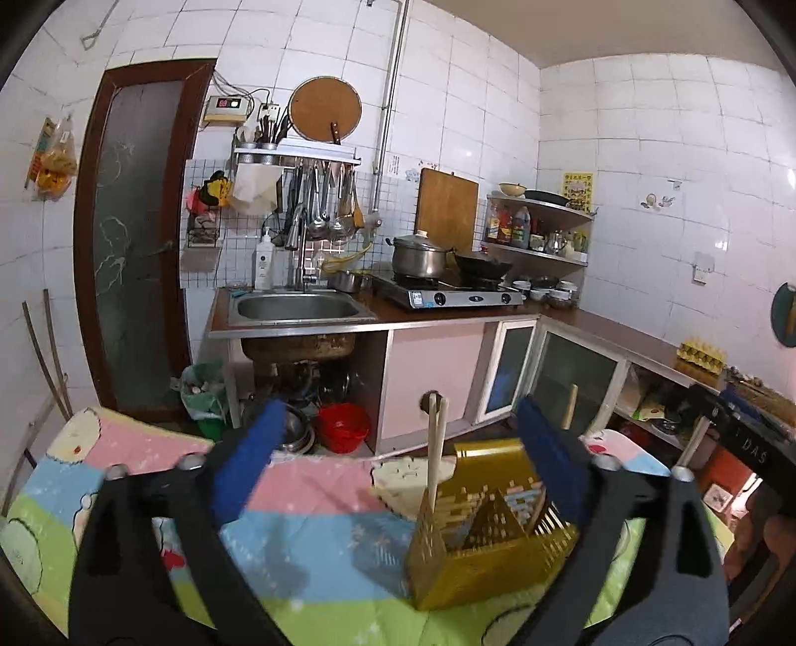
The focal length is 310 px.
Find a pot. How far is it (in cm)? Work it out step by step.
Position in the image: (416, 256)
Edges: (391, 263), (450, 248)
Size in pixels = sqrt((450 - 391)**2 + (263 - 248)**2) = 61 px
Physical size ~ 26.7 cm
Depth = focal length * physical size / size in pixels = 310 * 26.7 / 61 = 135.7 cm
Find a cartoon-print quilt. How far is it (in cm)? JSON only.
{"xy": [316, 546], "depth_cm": 25.5}
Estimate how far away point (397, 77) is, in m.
1.33
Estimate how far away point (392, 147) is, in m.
1.46
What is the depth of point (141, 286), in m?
1.07
